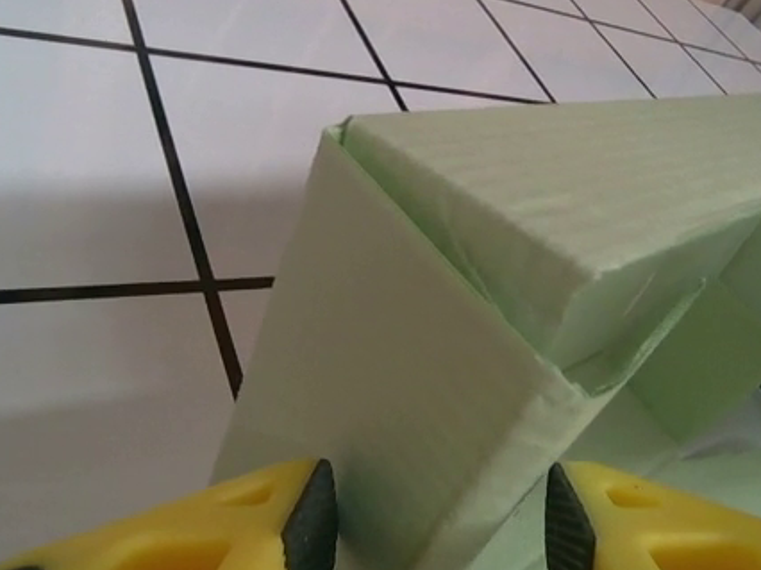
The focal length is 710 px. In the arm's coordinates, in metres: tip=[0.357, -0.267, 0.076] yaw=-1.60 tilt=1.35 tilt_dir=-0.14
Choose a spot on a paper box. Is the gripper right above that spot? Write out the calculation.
Paper box: at (577, 224)
Going straight down, the gripper lands at: (441, 493)
Offset right in the picture ~ -0.006 m (measured parallel to the ground, though from here the point appears right of the landing spot)
Offset up in the picture ~ 0.007 m
Picture right, in the arm's axes = (cos(yaw), sin(yaw)) = (cos(-1.60), sin(-1.60)) = (-0.029, -1.000)
Picture up, in the arm's axes = (-sin(yaw), cos(yaw)) = (1.000, -0.029)
Move = offset right * picture right + offset up * picture up = -0.006 * (-0.029, -1.000) + 0.007 * (1.000, -0.029) = (0.007, 0.006) m
New position = tip + move = (0.357, -0.267) + (0.007, 0.006) = (0.364, -0.261) m
Distance to move = sqrt(0.007**2 + 0.006**2) = 0.009 m
Lined up (within 0.02 m)? 0.009 < 0.02, so yes
